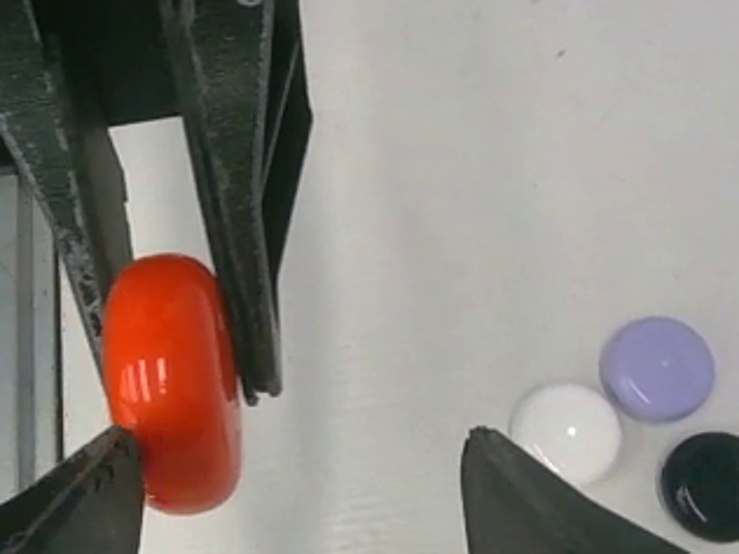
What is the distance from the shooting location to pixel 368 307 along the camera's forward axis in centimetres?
44.9

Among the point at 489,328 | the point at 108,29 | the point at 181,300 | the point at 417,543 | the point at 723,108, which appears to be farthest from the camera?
the point at 723,108

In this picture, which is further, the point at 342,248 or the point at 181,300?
the point at 342,248

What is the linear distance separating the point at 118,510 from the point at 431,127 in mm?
383

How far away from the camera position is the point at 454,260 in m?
0.458

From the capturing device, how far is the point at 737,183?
47.5 centimetres

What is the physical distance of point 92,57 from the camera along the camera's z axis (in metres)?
0.200

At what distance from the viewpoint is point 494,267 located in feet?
1.499

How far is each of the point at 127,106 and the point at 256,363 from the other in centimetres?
7.6

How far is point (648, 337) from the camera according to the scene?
42.7 centimetres

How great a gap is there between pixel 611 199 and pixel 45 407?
11.81 inches

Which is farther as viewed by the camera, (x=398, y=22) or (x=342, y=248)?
(x=398, y=22)

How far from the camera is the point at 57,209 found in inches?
6.61

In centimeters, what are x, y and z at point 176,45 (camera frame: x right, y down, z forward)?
(-3.6, -4.2, 16.9)

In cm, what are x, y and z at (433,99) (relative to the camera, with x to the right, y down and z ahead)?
(3.3, -9.3, 49.1)

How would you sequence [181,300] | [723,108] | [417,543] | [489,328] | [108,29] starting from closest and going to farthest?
[181,300], [108,29], [417,543], [489,328], [723,108]

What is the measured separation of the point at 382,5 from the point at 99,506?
0.438m

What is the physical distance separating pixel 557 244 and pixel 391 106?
0.113 metres

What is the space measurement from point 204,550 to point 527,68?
29.8cm

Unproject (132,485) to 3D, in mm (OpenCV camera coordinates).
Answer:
(-36, 31, 134)

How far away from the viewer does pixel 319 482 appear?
41.8 cm

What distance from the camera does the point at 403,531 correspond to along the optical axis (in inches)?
16.17

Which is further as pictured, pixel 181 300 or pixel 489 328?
pixel 489 328
